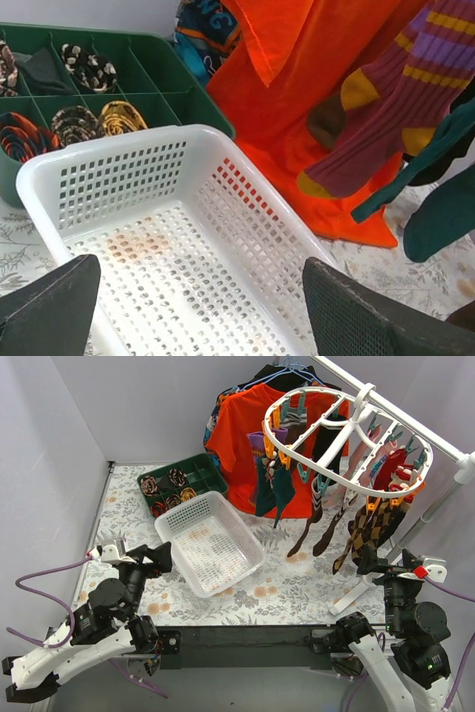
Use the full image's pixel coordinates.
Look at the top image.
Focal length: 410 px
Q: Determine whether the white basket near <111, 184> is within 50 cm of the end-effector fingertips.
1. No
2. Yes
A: 2.
